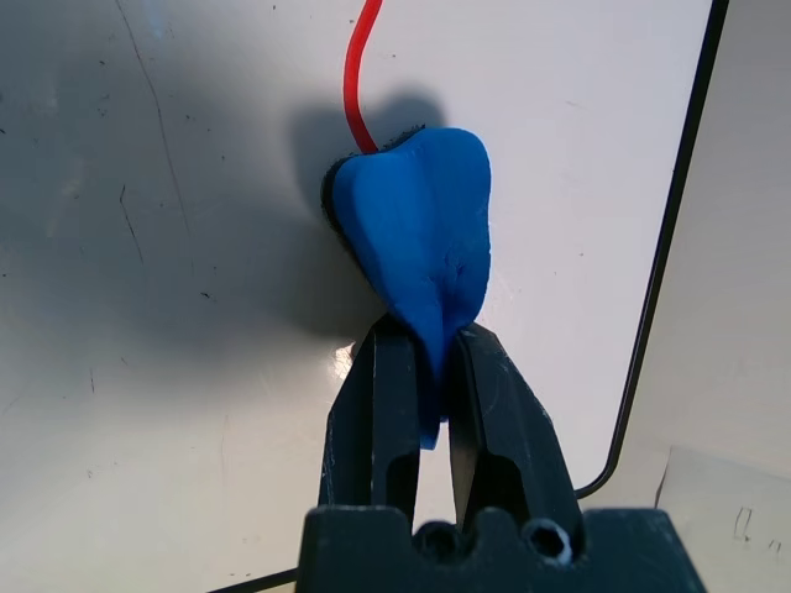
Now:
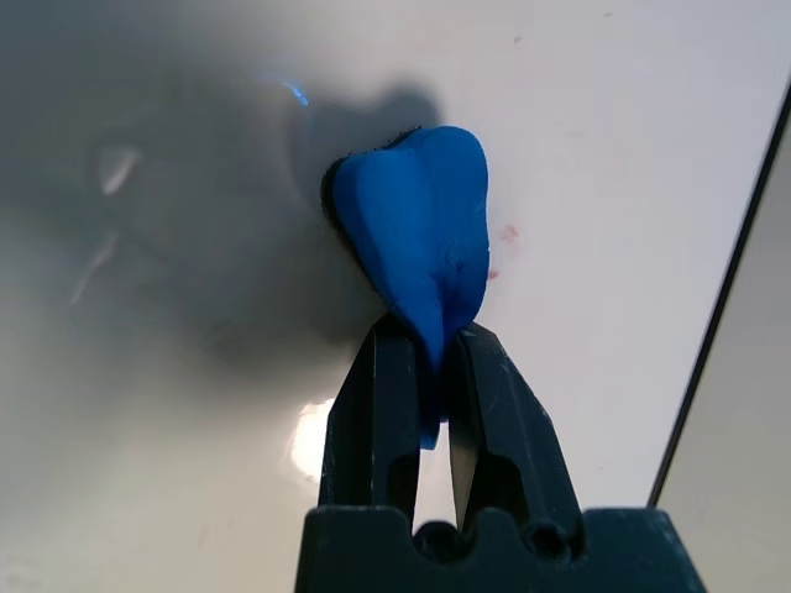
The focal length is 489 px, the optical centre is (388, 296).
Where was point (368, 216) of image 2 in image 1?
moved
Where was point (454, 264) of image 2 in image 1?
moved
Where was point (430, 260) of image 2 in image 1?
moved
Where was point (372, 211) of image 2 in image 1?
moved
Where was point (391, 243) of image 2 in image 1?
moved
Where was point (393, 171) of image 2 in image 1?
moved
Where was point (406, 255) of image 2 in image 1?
moved
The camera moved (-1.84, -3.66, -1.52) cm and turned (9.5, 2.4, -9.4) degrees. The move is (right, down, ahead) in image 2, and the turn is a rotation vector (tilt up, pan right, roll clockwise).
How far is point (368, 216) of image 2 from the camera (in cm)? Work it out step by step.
Same point in image 1: it moved, so can't triangulate
Depth by eye ≈ 10.2 cm
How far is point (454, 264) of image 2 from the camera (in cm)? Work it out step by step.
Same point in image 1: it moved, so can't triangulate
Depth by eye ≈ 11.1 cm
